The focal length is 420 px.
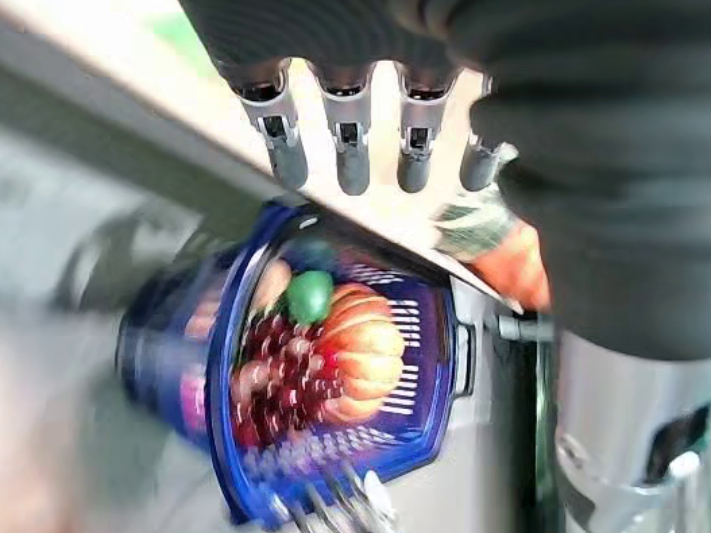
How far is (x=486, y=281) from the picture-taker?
25.97 inches

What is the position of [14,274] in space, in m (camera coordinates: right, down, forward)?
(-0.439, 0.012, 0.569)

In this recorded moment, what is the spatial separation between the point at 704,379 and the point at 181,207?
0.757 m

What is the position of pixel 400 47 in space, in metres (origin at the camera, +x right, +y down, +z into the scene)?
(0.008, -0.039, 0.079)

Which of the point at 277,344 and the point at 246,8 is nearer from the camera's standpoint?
the point at 246,8

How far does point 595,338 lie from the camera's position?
0.067 metres

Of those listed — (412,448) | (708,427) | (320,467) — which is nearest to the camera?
(708,427)

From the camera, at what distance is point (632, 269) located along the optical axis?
57 mm

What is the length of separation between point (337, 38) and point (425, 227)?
37.7cm

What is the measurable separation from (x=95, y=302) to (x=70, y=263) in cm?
6.3

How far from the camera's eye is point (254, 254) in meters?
0.409

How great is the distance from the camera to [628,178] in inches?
2.01

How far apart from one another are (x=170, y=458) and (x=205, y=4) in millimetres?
797

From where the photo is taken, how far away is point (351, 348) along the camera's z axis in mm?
646

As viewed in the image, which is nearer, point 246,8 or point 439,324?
point 246,8

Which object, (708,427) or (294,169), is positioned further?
(294,169)

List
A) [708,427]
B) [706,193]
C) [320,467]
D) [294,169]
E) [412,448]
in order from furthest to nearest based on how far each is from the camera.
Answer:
[412,448], [320,467], [294,169], [708,427], [706,193]

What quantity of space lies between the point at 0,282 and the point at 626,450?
697 millimetres

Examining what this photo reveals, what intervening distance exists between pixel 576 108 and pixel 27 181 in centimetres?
69.9

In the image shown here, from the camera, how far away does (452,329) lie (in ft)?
2.447

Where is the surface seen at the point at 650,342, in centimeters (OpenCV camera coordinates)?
(4.5, 1.1, 6.1)

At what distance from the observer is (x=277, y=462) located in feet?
1.554

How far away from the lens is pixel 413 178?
215 millimetres
